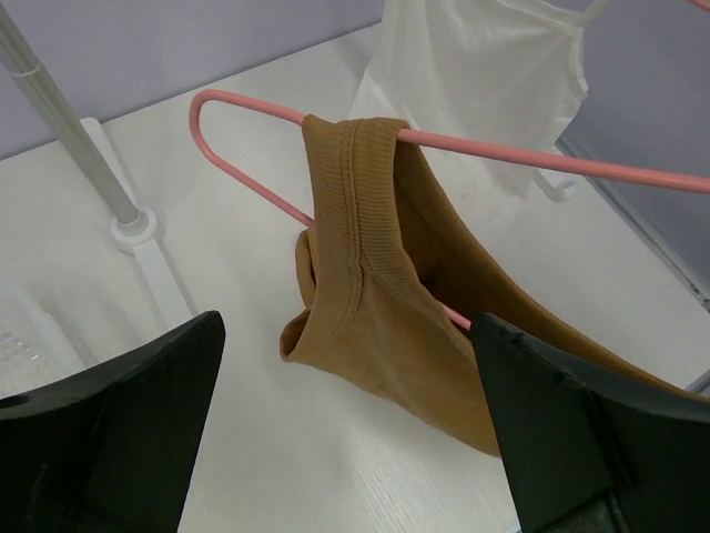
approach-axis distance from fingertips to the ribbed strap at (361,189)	4.7cm
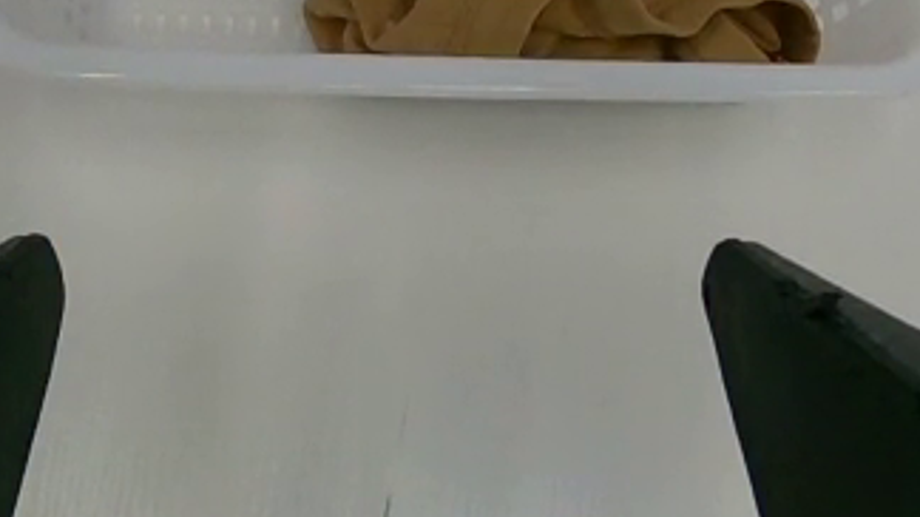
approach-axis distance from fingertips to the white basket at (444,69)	16.2cm
